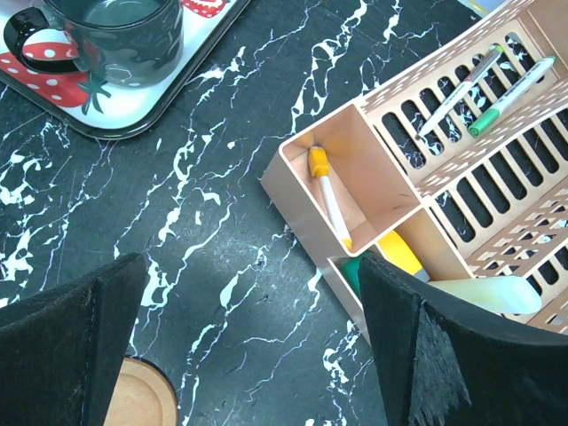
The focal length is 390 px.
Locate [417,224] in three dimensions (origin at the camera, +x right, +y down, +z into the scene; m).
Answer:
(0.092, 0.008, 0.269)

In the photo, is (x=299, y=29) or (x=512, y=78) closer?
(x=299, y=29)

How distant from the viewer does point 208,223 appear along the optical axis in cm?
31.2

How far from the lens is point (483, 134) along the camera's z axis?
366 millimetres

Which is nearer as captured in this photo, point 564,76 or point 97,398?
point 97,398

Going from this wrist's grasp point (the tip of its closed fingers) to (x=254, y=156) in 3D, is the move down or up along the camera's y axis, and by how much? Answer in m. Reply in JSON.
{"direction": "up", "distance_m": 0.067}

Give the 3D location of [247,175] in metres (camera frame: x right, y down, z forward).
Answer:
(-0.031, -0.032, 0.324)

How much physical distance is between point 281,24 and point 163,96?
131mm

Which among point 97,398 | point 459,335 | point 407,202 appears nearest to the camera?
point 459,335

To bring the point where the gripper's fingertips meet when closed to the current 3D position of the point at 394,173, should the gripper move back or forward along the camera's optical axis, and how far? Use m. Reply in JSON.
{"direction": "forward", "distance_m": 0.111}

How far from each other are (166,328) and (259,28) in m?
0.270

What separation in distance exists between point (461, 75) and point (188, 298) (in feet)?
1.077

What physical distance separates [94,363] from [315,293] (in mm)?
233

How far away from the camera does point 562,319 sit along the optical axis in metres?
0.330

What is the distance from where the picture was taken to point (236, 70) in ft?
1.100

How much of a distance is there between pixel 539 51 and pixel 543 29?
20 mm

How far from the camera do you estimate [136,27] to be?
0.770ft

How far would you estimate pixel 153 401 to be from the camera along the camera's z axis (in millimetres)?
278

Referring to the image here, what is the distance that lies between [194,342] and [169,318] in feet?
0.090

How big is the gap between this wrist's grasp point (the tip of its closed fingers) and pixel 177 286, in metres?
0.172

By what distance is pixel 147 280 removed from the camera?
0.296 metres

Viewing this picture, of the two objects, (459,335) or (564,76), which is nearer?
(459,335)

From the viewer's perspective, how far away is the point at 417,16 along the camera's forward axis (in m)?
0.381

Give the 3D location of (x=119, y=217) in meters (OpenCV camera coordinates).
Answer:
(-0.130, 0.004, 0.298)

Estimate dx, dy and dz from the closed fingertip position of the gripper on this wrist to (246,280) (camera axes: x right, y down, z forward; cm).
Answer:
(-1.7, 3.5, 16.3)

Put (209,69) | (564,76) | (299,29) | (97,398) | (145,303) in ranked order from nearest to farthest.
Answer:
(97,398) < (145,303) < (209,69) < (299,29) < (564,76)

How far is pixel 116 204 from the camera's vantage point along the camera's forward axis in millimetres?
299
